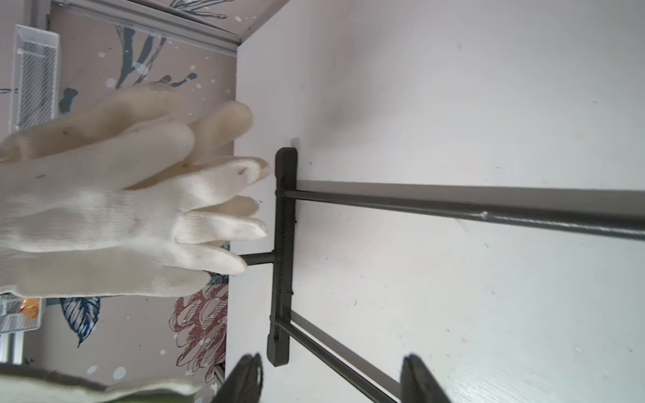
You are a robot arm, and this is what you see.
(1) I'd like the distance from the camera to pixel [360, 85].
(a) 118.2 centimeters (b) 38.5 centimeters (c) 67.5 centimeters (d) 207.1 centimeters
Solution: b
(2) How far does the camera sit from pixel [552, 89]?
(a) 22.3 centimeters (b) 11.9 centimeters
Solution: a
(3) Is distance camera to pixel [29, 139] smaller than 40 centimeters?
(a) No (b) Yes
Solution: b
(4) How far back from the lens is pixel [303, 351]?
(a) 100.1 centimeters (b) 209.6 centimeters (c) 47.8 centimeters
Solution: c
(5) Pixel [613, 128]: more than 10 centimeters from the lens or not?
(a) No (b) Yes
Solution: b
